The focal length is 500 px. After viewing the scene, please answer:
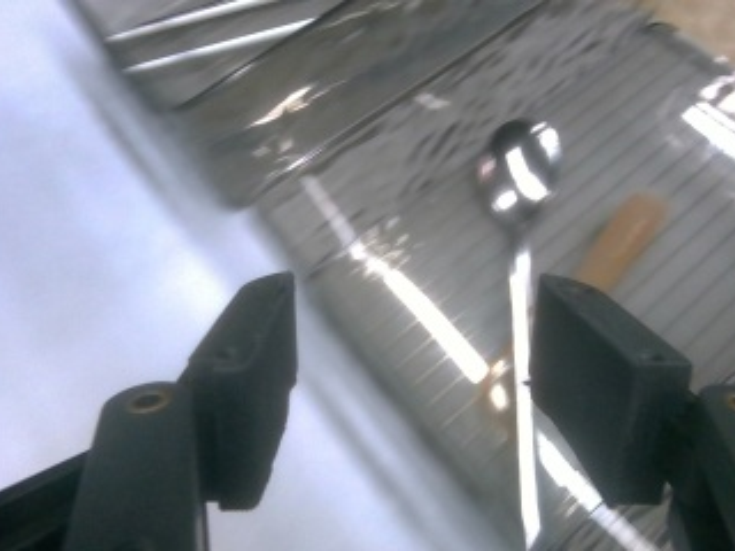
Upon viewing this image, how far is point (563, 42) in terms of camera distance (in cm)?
27.5

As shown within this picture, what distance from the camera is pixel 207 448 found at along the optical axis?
0.070m

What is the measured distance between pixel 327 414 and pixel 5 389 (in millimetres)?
146

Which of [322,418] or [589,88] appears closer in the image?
[322,418]

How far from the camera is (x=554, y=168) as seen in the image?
23.1 centimetres

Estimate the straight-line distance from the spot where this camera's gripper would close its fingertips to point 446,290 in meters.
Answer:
0.118

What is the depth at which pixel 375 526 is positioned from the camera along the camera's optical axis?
0.192 meters

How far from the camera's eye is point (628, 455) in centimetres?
7.0

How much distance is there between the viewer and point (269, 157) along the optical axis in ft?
0.854

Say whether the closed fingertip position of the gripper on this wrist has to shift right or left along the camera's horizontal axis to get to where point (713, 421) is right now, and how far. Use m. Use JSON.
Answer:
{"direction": "right", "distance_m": 0.033}

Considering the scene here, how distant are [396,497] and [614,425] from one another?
14.2cm

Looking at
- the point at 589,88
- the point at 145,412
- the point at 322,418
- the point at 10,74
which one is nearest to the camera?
the point at 145,412

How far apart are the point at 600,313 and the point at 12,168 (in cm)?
30.6

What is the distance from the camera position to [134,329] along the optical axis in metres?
0.230

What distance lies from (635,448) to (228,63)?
28.8 centimetres

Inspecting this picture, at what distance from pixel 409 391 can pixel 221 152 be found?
15.8 cm

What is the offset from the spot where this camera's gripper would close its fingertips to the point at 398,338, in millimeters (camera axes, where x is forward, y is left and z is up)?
(108, -4, -21)

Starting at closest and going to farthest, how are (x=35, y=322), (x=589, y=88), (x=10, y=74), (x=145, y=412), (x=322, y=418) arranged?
(x=145, y=412) → (x=322, y=418) → (x=35, y=322) → (x=589, y=88) → (x=10, y=74)

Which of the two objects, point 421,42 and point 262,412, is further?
point 421,42

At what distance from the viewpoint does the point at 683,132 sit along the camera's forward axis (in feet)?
0.832

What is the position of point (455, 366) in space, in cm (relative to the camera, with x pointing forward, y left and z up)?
(21.3, -3.8, -3.9)

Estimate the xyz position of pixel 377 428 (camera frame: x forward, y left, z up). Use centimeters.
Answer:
(20.6, -0.4, -6.3)

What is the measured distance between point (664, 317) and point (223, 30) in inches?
11.14

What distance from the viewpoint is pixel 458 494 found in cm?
19.4

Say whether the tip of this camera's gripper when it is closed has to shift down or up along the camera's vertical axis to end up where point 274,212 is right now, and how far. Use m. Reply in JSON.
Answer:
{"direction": "up", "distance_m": 0.038}

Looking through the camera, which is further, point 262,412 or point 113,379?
point 113,379

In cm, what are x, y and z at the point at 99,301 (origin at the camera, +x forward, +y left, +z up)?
(23.7, 12.7, -1.3)
